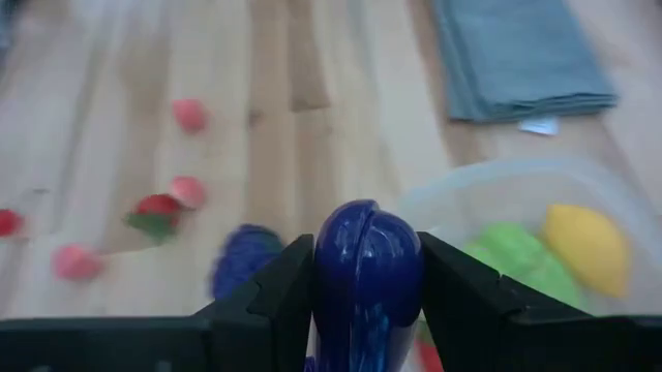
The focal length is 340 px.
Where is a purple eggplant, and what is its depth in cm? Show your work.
Position in the image: (368, 253)
Edge pixels: (314, 286), (421, 286)
Size in pixels = 421 - 314 = 107 px
Real size: about 2.7 cm
Depth = focal length * real size / size in pixels = 340 * 2.7 / 107 = 8.6 cm
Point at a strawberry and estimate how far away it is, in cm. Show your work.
Position in the image: (152, 217)
Edge pixels: (137, 203), (175, 227)
Size in pixels = sqrt((175 - 137)^2 + (227 - 203)^2) = 45 px
Real size: about 3.6 cm
Depth = focal length * real size / size in pixels = 340 * 3.6 / 45 = 27.2 cm
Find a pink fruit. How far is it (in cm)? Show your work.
Position in the image: (77, 264)
Edge pixels: (77, 244), (77, 279)
Size in pixels = 279 - 244 = 35 px
Real size: about 2.8 cm
Depth = focal length * real size / size in pixels = 340 * 2.8 / 35 = 27.2 cm
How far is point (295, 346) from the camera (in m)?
0.074
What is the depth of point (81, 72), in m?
0.395
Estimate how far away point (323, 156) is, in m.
0.302
